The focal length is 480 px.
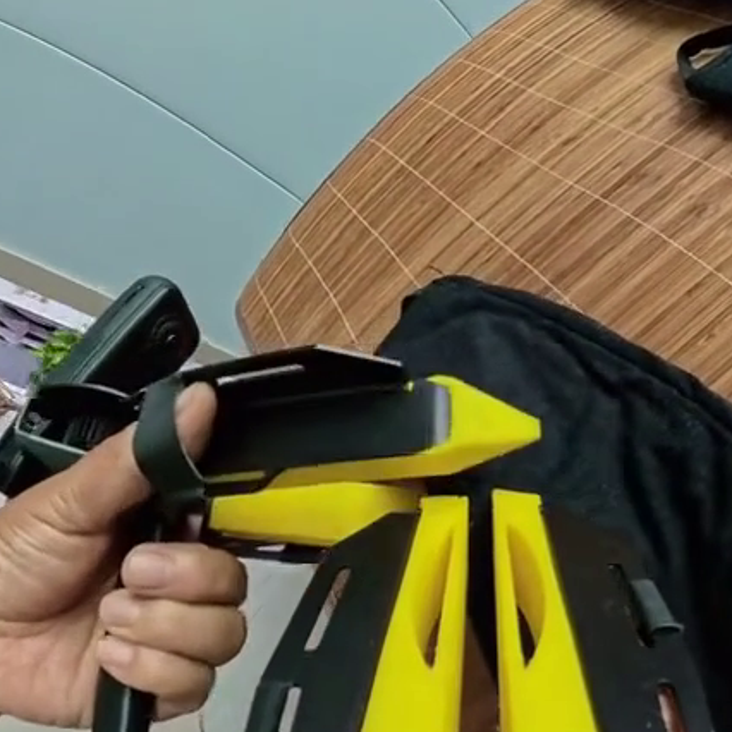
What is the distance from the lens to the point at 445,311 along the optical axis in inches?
11.32

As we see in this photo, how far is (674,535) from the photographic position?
142mm

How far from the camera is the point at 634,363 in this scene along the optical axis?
0.18 meters

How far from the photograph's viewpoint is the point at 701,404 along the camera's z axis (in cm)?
15.4

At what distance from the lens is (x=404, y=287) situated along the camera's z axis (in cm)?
35.4

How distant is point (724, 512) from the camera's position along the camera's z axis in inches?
5.14

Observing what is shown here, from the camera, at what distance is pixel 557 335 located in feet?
0.73

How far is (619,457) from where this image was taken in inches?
6.78

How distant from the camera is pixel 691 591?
13.0cm
